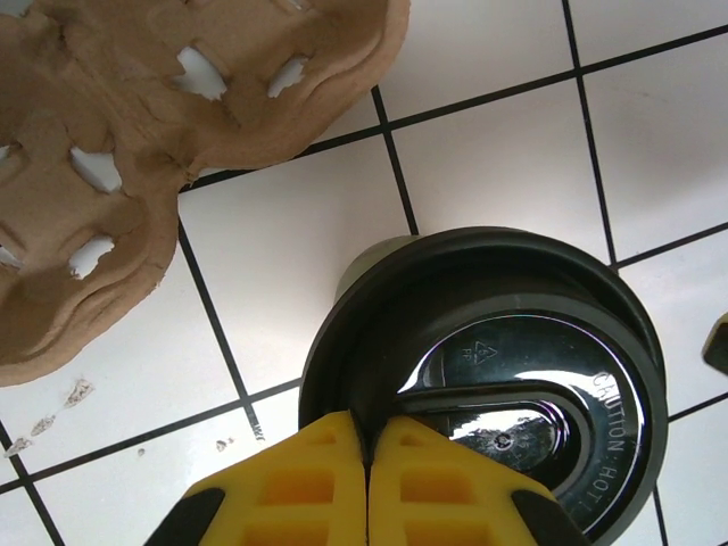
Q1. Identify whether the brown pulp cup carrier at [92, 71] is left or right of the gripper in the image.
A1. Left

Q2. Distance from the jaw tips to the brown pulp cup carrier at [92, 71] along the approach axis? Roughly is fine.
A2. 3 inches

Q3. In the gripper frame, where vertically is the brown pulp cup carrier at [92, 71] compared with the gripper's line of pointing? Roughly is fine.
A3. Up 3 inches

